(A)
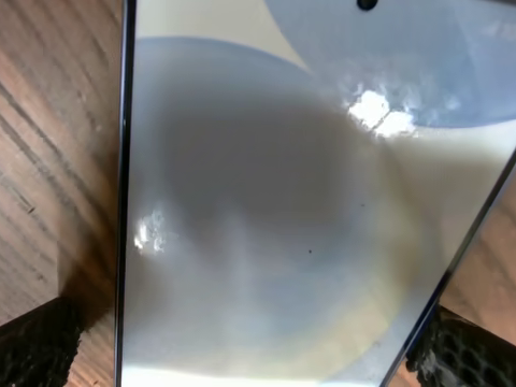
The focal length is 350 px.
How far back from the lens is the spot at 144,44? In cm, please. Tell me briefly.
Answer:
Approximately 6.5 cm.
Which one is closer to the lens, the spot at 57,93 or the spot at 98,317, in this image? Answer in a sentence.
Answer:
That's the spot at 57,93.
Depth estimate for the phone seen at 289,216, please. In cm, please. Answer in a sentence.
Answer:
The phone seen at 289,216 sits about 8.3 cm away.
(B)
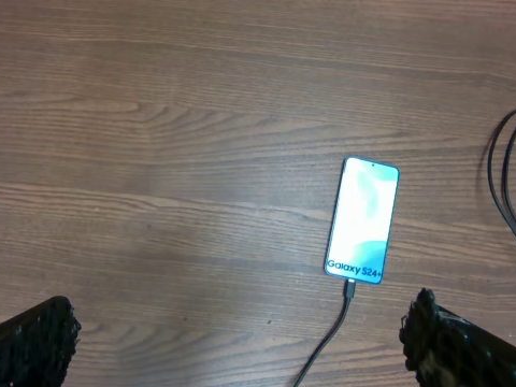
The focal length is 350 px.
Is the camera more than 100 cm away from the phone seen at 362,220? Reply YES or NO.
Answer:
NO
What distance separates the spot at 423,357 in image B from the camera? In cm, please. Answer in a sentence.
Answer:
It's about 9.2 cm away.
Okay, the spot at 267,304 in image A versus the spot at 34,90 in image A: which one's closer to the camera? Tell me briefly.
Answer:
The spot at 34,90 in image A, I think.
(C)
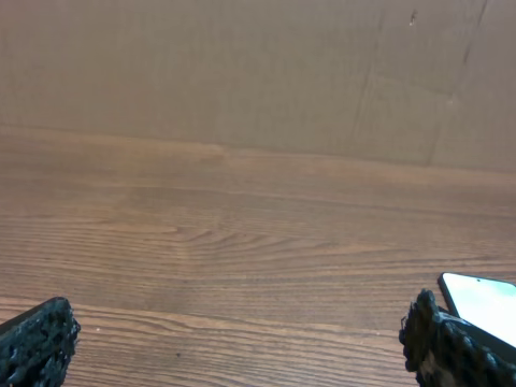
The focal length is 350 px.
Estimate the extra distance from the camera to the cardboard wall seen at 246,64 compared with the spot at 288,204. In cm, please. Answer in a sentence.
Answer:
That's about 9.1 cm.
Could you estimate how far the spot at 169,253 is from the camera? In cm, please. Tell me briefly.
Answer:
Maybe 36.1 cm.
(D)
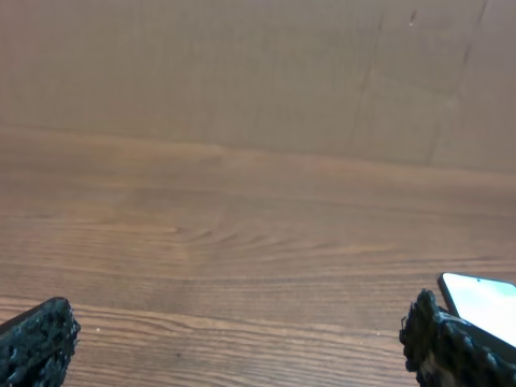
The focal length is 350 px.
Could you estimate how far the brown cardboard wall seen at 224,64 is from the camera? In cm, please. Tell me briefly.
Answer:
55.9 cm from the camera.
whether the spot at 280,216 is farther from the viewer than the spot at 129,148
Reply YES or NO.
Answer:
NO
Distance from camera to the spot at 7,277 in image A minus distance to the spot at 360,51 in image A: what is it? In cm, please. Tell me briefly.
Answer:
Estimated 2.1 cm.
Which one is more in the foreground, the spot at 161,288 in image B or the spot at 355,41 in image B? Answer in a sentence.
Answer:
The spot at 161,288 in image B sits closer.
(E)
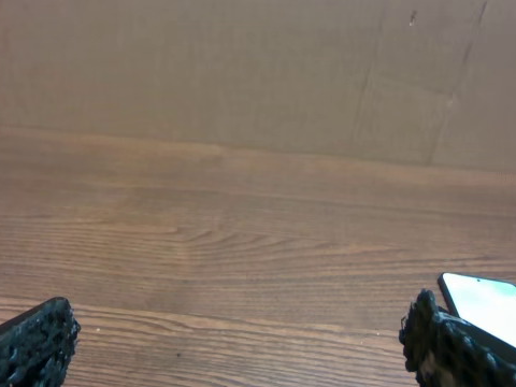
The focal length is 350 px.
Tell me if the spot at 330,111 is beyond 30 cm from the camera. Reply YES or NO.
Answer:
YES
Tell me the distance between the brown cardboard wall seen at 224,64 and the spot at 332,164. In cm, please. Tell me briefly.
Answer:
approx 24.2 cm
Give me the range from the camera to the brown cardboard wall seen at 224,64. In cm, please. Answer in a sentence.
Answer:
I'd say 55.9 cm.
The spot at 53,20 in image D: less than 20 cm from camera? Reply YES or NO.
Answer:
NO
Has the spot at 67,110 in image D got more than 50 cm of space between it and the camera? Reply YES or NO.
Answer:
YES
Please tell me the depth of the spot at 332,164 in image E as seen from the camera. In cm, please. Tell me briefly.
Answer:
59.1 cm from the camera.
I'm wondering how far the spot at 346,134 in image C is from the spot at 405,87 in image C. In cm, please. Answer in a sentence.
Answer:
It's about 11.8 cm.
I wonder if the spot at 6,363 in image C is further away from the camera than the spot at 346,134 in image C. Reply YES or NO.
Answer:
NO
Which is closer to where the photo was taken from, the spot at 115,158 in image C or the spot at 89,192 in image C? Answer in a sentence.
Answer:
That's the spot at 89,192 in image C.
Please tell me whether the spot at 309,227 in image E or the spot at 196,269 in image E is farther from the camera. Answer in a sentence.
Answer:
The spot at 309,227 in image E is deeper.
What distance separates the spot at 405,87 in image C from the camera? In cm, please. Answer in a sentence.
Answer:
The depth is 57.3 cm.
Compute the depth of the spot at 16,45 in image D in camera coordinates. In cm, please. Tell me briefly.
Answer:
55.1 cm or so.
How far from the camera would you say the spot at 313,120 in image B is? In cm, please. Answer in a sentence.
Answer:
It's about 48.0 cm away.
